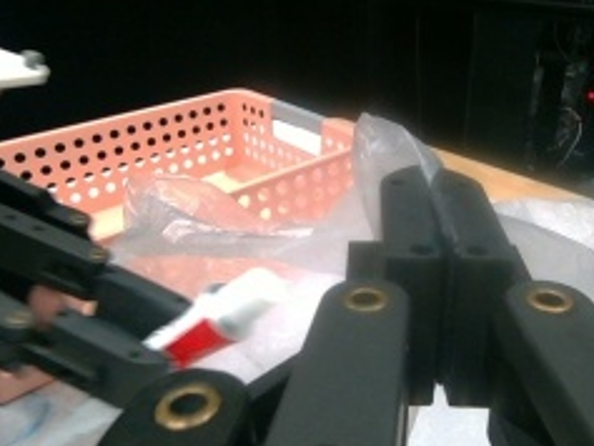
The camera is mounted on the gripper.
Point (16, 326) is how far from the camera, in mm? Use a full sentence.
Measured from the camera, point (16, 326) is 179 millimeters away.

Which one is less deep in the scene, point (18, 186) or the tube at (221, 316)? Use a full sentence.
Of point (18, 186) and the tube at (221, 316), the one in front from the camera's view is the tube at (221, 316).

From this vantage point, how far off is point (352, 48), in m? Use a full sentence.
Point (352, 48) lies at roughly 1.416 meters from the camera.

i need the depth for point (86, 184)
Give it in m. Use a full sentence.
The camera is separated from point (86, 184) by 0.508 meters.

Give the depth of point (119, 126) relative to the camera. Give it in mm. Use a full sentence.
Point (119, 126) is at a depth of 503 millimeters.

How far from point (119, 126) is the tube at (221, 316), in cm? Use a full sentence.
The distance from the tube at (221, 316) to point (119, 126) is 36.7 centimeters.

